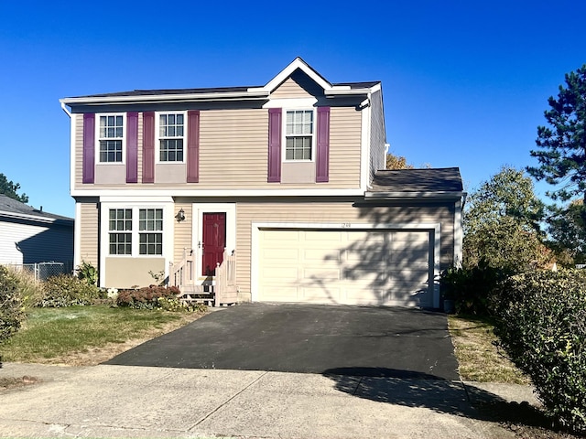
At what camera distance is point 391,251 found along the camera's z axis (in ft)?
47.9

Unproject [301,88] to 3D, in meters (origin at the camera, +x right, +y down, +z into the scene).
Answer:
(0.25, -3.70, 14.99)

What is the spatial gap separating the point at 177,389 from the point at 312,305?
26.5 ft

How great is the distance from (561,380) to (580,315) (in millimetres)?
595

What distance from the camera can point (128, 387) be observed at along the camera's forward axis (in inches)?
273

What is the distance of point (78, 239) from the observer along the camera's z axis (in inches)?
638

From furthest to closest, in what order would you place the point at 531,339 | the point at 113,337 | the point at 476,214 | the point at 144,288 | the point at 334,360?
the point at 476,214 > the point at 144,288 > the point at 113,337 > the point at 334,360 > the point at 531,339

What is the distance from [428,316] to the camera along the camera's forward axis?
12.6 m

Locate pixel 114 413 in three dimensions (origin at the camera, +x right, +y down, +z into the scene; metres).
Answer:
(-1.92, 2.10, 5.74)

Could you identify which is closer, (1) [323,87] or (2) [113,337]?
(2) [113,337]

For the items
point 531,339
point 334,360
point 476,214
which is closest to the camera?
point 531,339

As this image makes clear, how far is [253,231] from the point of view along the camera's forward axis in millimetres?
15195

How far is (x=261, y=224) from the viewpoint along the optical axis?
15.2 metres

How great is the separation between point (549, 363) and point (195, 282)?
1123cm

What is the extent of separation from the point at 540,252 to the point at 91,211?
1725cm

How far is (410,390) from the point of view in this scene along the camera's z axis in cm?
666

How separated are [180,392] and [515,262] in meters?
14.4

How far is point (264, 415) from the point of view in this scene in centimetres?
562

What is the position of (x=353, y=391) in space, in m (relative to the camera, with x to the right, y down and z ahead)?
(0.76, 2.14, 6.61)

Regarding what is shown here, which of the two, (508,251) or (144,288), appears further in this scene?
(508,251)

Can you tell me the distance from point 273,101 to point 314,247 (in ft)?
14.2

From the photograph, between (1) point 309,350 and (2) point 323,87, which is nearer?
(1) point 309,350

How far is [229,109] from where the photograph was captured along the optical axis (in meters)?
15.4
